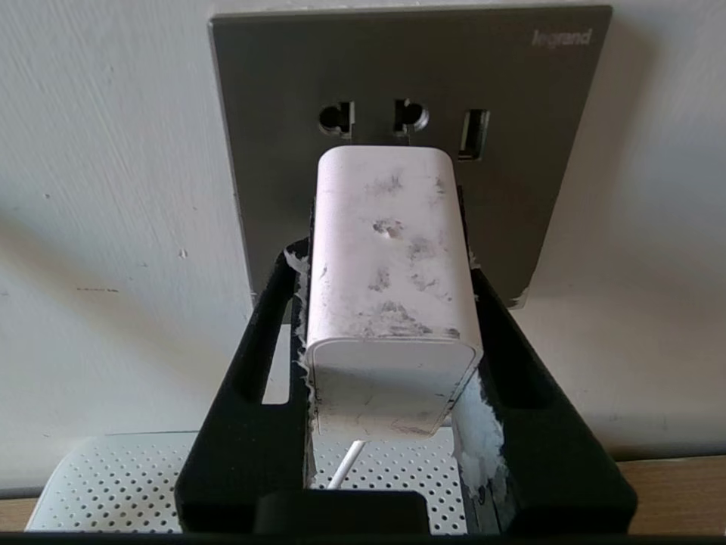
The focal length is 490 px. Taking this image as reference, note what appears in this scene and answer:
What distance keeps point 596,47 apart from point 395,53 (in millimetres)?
45

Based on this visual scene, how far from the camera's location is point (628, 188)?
14.6cm

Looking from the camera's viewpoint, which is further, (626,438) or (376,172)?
(626,438)

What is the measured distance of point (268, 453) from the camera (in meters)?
0.073

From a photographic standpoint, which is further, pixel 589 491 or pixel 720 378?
pixel 720 378

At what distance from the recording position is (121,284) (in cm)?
15.1

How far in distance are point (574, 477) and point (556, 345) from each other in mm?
119

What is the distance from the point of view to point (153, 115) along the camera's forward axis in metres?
0.120

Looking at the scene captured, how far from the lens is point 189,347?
17.0cm

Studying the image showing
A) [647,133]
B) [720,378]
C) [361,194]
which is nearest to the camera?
[361,194]

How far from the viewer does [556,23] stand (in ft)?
0.355

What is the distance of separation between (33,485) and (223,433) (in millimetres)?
205

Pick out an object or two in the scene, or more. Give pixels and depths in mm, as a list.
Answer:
- dark-grey square wall socket plate [406, 84]: 113 mm

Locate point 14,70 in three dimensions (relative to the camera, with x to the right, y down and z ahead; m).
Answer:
(-0.082, -0.048, 0.111)

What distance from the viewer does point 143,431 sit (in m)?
0.198

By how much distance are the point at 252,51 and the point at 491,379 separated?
8.3cm

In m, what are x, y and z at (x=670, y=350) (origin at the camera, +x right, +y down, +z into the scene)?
(0.115, 0.029, 0.191)

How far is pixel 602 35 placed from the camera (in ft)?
0.364
